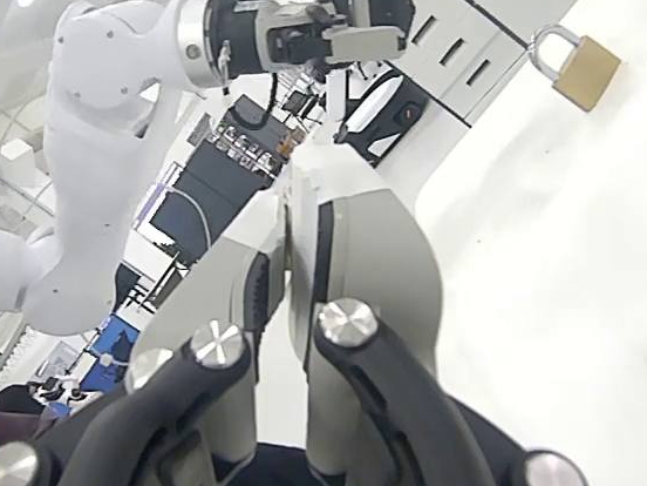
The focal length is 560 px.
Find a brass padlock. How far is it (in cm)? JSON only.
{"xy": [585, 74], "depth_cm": 39.6}
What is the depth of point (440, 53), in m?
2.341
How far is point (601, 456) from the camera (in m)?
0.232
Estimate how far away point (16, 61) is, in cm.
541.9
